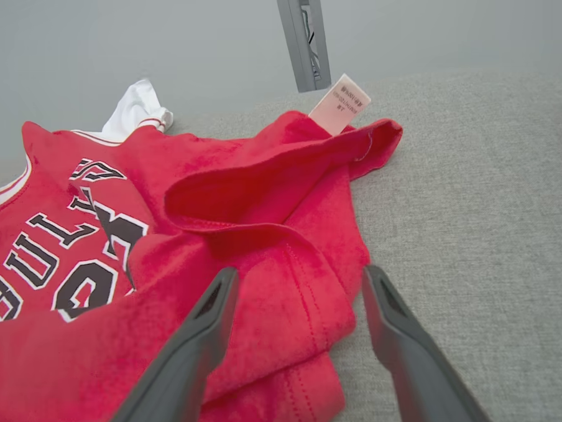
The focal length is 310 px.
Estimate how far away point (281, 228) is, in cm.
13.5
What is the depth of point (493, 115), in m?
0.216
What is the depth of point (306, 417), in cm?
10.6
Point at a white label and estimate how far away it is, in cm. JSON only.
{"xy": [344, 101], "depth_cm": 18.0}
